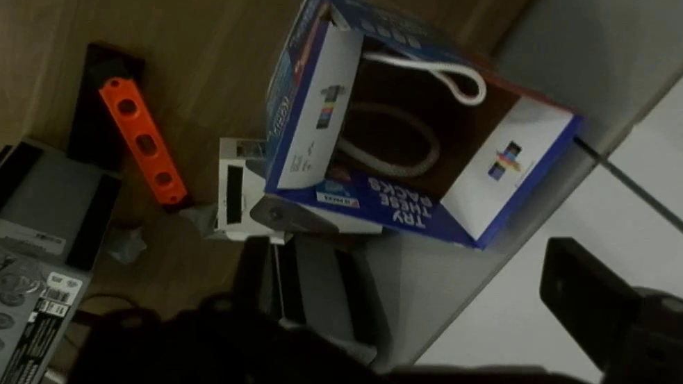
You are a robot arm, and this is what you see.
How much farther the spot at (x=531, y=48) is than the spot at (x=304, y=148) from the camera: 17.6cm.
From the viewpoint of this photo, the spot at (x=169, y=210) is 71.0cm away.
The camera is separated from the orange bar seen at (x=146, y=161) by 64.9cm.
Between the spot at (x=627, y=132) and the spot at (x=220, y=48), the one that lies farther from the camera is the spot at (x=220, y=48).
Relative to the camera, the spot at (x=413, y=164) sits at a depth of 69.4cm.
The distance between the lens and the spot at (x=289, y=146) is 44.5cm.
